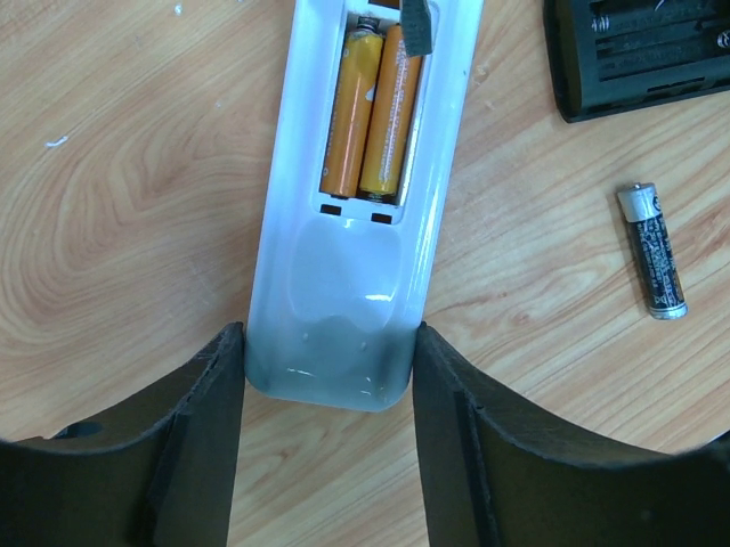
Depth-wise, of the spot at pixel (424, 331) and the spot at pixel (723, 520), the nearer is the spot at pixel (723, 520).
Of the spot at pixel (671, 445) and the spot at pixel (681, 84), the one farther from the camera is the spot at pixel (671, 445).
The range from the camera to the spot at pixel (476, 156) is 0.15 metres.
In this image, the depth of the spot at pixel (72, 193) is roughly 0.14 metres.
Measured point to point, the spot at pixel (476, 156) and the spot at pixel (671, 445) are 0.12 metres apart.
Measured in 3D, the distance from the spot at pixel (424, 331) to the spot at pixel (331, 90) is 0.07 metres.
